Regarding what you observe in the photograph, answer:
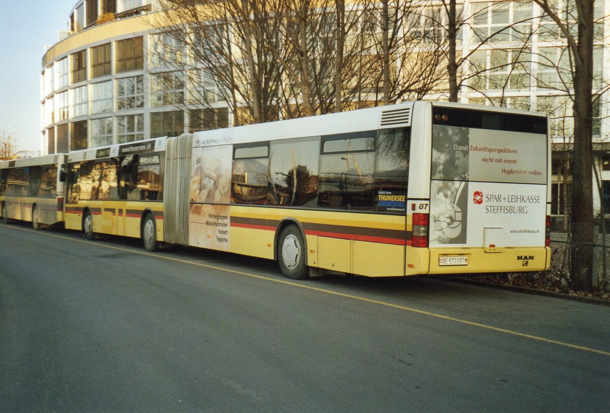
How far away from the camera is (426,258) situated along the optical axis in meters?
9.01

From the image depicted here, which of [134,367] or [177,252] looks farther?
[177,252]

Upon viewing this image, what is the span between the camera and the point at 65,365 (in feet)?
18.8

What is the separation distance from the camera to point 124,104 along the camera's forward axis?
4703 centimetres

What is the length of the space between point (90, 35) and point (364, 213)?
4524 centimetres

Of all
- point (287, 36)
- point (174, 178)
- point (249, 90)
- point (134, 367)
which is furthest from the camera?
point (249, 90)

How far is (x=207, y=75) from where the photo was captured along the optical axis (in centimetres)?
2914

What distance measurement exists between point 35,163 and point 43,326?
20521 mm

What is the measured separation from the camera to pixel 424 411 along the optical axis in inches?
177

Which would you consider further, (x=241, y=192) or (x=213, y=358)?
(x=241, y=192)

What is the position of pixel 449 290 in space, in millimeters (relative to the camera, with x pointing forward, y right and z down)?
(10609, 2392, 1396)

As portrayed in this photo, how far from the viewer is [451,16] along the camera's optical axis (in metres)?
12.7

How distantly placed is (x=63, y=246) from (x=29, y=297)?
31.0 feet

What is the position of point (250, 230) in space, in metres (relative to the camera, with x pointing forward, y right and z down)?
(13.05, -1.10, 0.50)

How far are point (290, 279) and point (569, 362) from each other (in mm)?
6503

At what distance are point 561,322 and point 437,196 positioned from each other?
7.91ft

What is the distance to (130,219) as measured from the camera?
18281 mm

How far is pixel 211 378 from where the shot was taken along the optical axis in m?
5.29

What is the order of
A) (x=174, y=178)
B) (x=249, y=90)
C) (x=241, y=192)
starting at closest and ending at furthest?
(x=241, y=192) → (x=174, y=178) → (x=249, y=90)

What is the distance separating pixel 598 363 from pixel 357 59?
16.4 m

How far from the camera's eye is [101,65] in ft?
159

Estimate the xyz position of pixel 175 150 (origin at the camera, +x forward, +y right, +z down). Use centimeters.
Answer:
(1625, -328, -142)
